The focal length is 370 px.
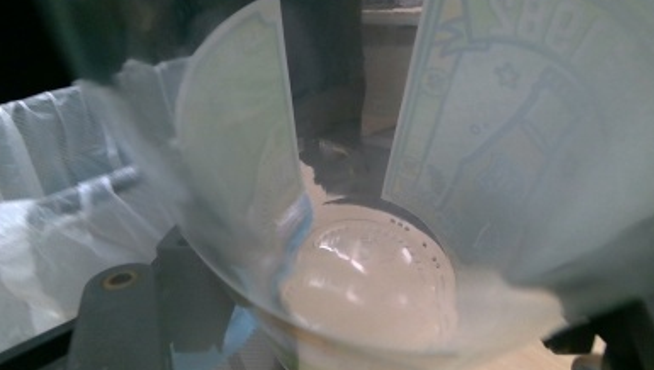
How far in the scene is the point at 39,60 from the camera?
1002 millimetres

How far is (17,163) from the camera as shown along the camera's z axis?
300 millimetres

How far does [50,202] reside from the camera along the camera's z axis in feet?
1.038

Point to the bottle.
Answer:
[372,229]

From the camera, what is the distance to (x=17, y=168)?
0.300 metres

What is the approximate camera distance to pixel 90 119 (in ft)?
1.094

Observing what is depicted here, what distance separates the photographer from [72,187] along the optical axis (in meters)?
0.330

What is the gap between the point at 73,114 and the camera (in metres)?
0.326

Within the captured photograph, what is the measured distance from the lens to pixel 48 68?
1.021 metres
